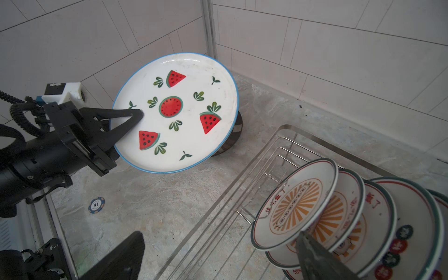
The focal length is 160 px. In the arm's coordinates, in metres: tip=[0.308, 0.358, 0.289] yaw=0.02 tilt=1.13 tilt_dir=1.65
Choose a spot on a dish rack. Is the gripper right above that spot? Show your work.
Dish rack: at (215, 253)
Spot straight below the gripper: (235, 267)
Offset right in the image ≈ -0.039 m
Offset up in the image ≈ 0.022 m
Image right, in the arm's axes = (cos(yaw), sin(yaw)) = (cos(0.02), sin(0.02)) = (1.000, 0.020)
Image up, in the arm's axes = (-sin(yaw), cos(yaw)) = (-0.020, 1.000)
Move = offset right × image right + offset up × image up = -0.039 × (1.000, 0.020) + 0.022 × (-0.020, 1.000) = (-0.039, 0.021) m
New position = tip + move = (0.308, 0.358) + (-0.039, 0.021) = (0.269, 0.379) m
Distance to move = √((-0.039)² + 0.021²) = 0.044 m
Lined up (within 0.02 m)? 0.044 ≥ 0.02, so no
